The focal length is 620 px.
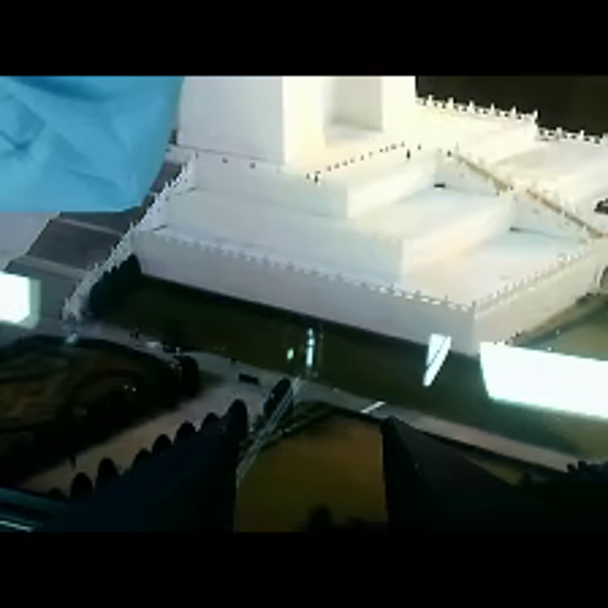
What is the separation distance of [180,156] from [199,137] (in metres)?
0.016

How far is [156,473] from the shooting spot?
0.409 feet

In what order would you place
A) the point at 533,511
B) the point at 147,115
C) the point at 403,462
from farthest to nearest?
the point at 147,115, the point at 403,462, the point at 533,511

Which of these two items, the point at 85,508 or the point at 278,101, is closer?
the point at 85,508

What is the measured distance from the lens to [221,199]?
36.1cm

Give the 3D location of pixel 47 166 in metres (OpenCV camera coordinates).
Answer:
(-0.110, -0.087, 0.316)

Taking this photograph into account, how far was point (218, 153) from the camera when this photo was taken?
0.352 metres

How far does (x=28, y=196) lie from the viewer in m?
0.326

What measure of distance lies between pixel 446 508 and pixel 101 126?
0.800 ft

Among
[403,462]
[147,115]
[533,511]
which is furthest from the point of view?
[147,115]

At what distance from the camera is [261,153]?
345mm

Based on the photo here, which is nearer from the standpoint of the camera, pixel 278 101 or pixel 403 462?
pixel 403 462

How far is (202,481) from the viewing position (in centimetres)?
13.6

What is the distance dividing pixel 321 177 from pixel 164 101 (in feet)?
0.314

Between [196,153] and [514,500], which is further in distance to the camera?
[196,153]

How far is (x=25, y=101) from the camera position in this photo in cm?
28.9

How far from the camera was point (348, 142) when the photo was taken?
344 mm

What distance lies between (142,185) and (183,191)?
56 mm

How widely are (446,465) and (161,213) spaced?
280mm

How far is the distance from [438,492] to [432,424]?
0.263m

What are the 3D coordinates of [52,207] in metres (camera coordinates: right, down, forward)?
(-0.111, -0.068, 0.326)

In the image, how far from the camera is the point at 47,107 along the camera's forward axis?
0.289m

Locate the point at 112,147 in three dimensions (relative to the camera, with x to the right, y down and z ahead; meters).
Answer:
(-0.073, -0.091, 0.298)
